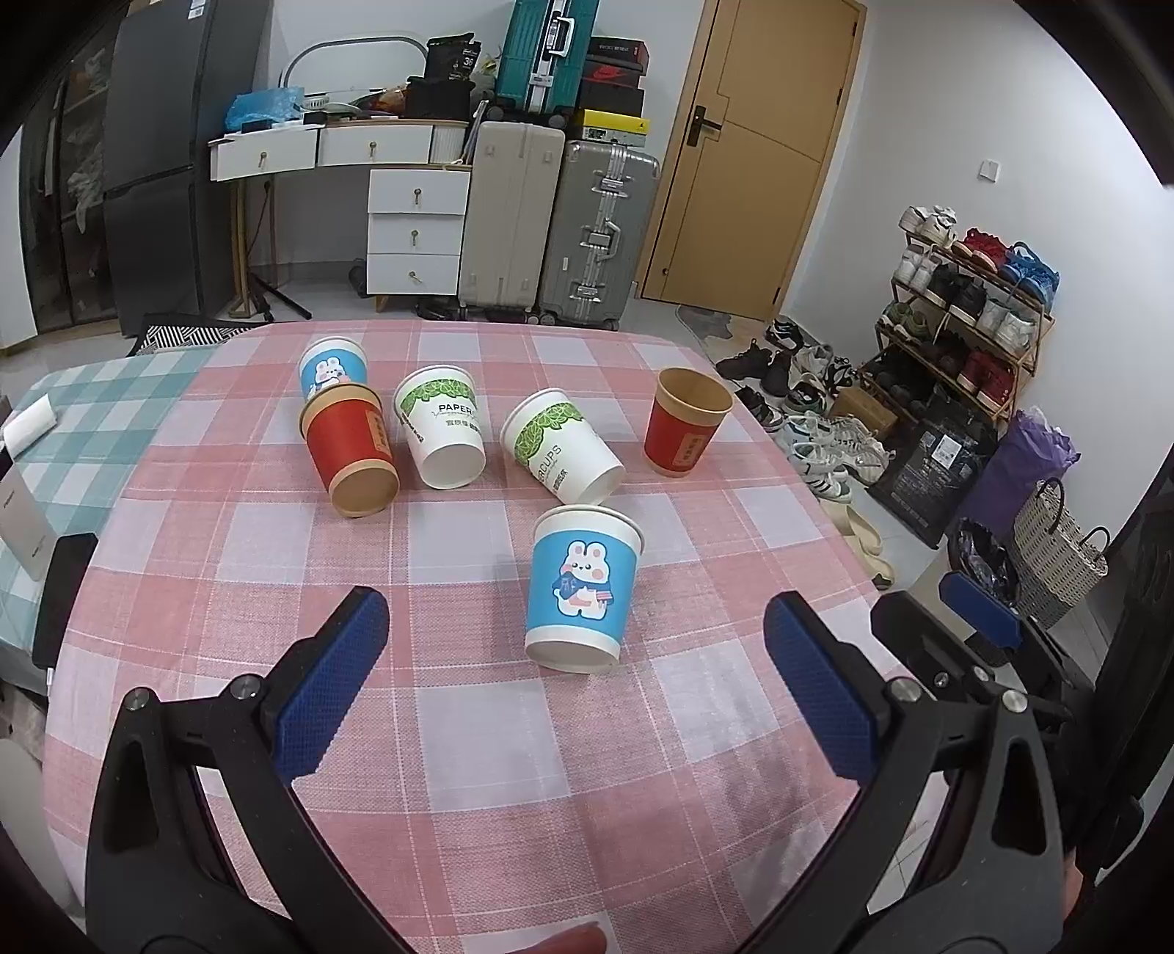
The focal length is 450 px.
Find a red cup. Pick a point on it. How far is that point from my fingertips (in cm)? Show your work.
Where the fingertips would meet: pixel (574, 580), depth ≈ 13.1 cm
Red cup: pixel (682, 439), depth ≈ 39.0 cm
Forward = object depth - fingertip depth = 39.0 - 13.1 = 25.9 cm
Right of the fingertips ≈ 9.4 cm
Down from the fingertips ≈ -5.5 cm
Distance = √(forward² + right² + down²) = √(25.9² + 9.4² + (-5.5)²) = 28.1 cm
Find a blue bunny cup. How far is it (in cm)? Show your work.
Pixel: (588, 551)
Edge pixels: (530, 584), (632, 594)
Apparent span = √((632 - 530)² + (594 - 584)²) = 102 px
Physical span ≈ 5.9 cm
Depth = focal length × physical span / apparent span = 450 × 5.9 / 102 = 26.0 cm
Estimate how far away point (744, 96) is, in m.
1.595
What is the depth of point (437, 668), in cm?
24.1
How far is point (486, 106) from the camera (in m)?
1.170
